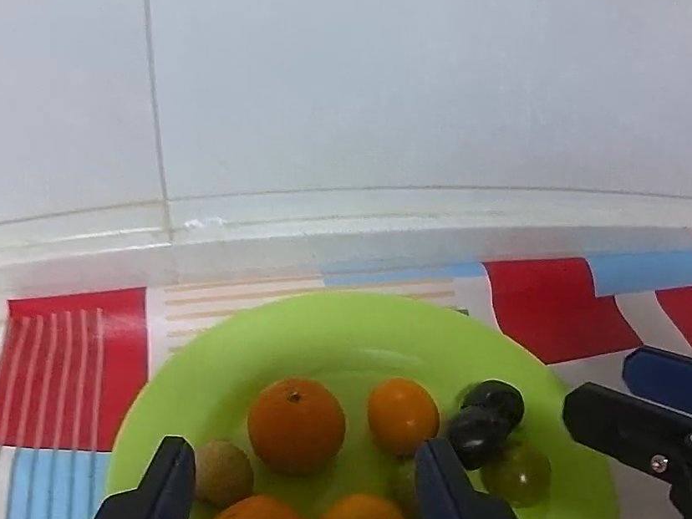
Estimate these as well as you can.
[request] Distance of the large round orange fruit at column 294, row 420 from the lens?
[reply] ~0.198 metres
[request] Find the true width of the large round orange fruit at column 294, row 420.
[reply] ~0.040 metres
